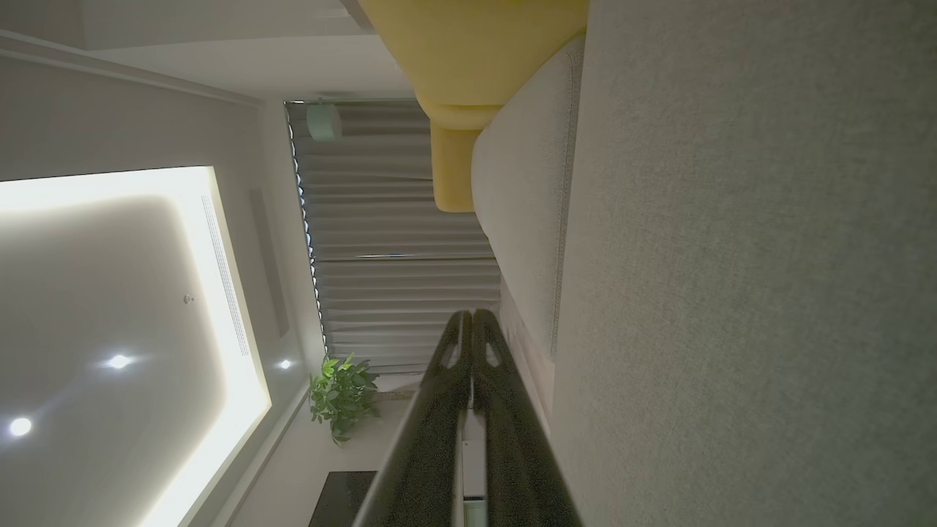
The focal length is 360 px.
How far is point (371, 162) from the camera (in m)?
3.463
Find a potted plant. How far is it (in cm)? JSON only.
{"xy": [342, 389], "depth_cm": 338.7}
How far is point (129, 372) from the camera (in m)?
2.116
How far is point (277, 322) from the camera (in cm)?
364.0
